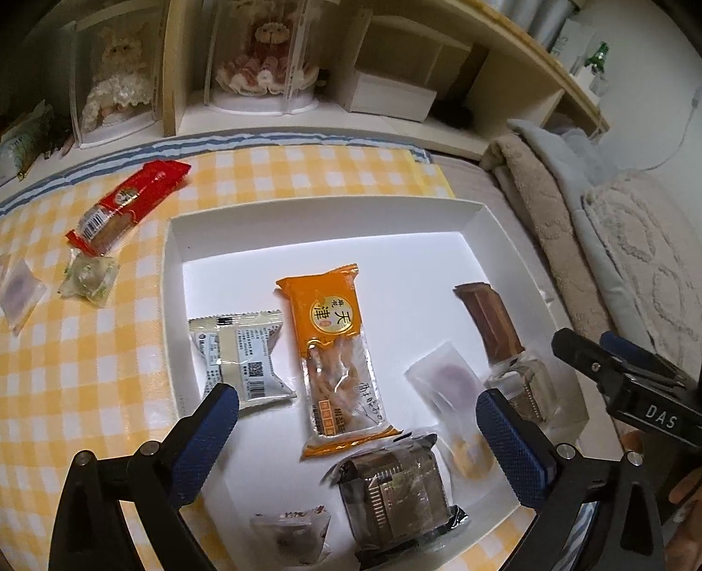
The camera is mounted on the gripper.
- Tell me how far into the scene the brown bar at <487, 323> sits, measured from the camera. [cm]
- About 22.3 cm.
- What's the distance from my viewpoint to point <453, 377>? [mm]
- 192 mm.
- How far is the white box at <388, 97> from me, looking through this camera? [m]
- The depth is 0.371 m.
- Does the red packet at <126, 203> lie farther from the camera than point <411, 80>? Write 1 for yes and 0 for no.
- 0
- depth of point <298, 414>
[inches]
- About 6.0 in.
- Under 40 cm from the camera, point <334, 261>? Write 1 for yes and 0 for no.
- 1
